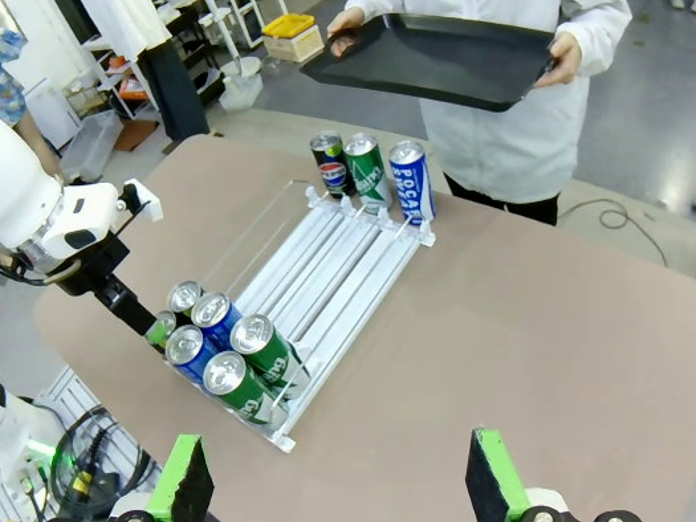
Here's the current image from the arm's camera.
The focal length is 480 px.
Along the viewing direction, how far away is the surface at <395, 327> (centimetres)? 64.3 cm
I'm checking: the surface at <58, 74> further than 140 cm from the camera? Yes
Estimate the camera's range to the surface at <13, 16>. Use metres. 2.924 m
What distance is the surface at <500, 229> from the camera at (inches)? 27.4 in
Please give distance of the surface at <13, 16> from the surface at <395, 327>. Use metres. 4.238 m
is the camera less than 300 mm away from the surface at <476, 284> No
